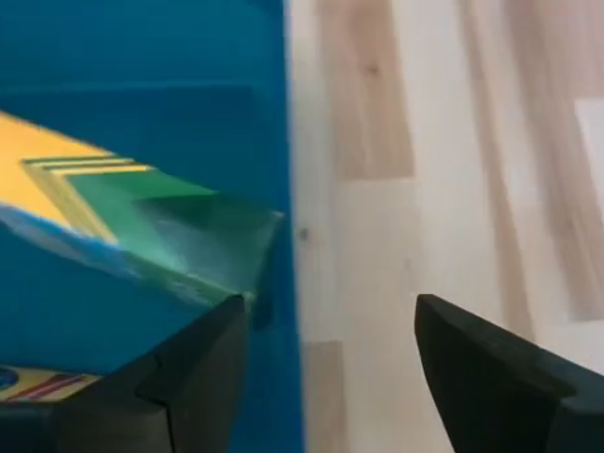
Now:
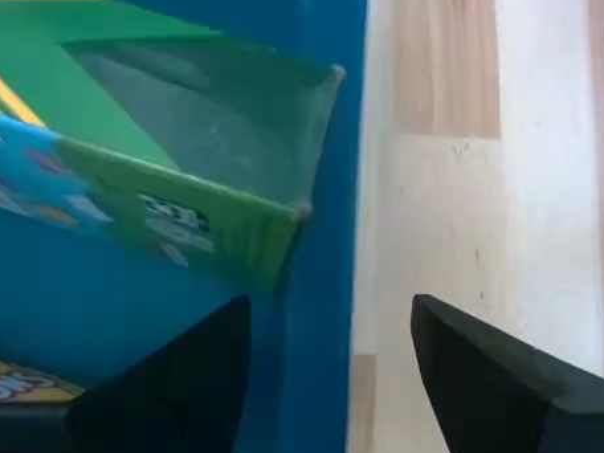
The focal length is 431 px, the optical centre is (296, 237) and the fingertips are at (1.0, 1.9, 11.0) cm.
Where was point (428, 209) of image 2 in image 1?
[368, 233]
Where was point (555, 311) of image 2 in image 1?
[468, 296]
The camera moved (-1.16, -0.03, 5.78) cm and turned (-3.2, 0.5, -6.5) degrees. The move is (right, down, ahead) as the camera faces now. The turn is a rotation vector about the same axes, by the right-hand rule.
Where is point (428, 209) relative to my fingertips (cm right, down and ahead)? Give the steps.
In image 1: (368, 233)
Lens distortion: small
Corrected for the turn = (368, 233) rotated by (3.2, -0.5, 6.5) degrees = (366, 217)
Disparity in x = 366 − 428 = -62 px
Pixels from centre = 366 − 296 = 70 px
Depth = (focal length × move right − pixels from centre × move ahead) / disparity = (431 × (-1.16) − 70 × 5.78) / (-62) = (-499.96 − 404.6) / (-62) = -904.56 / (-62) = 14.6 cm
Right of the camera = (x − centre x) × depth / focal length = (428 − 296) × 14.6 / 431 = 4.5 cm
Down from the camera = (y − centre y) × depth / focal length = (209 − 237) × 14.6 / 431 = -0.9 cm
Offset = (right, down, depth) − fingertips = (4.5, -0.9, 14.6) − (1.0, 1.9, 11.0) = (3.5, -2.8, 3.6) cm
Between the fingers? no
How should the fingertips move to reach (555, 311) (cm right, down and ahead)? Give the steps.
In image 1: (468, 296)
Lens distortion: small
Corrected for the turn = (468, 296) rotated by (3.2, -0.5, 6.5) degrees = (456, 290)
Disparity in x = 456 − 555 = -99 px
Pixels from centre = 456 − 296 = 160 px
Depth = (focal length × move right − pixels from centre × move ahead) / disparity = (431 × (-1.16) − 160 × 5.78) / (-99) = (-499.96 − 924.8) / (-99) = -1424.76 / (-99) = 14.4 cm
Right of the camera = (x − centre x) × depth / focal length = (555 − 296) × 14.4 / 431 = 8.7 cm
Down from the camera = (y − centre y) × depth / focal length = (311 − 237) × 14.4 / 431 = 2.5 cm
Offset = (right, down, depth) − fingertips = (8.7, 2.5, 14.4) − (1.0, 1.9, 11.0) = (7.7, 0.6, 3.4) cm
Between the fingers? no
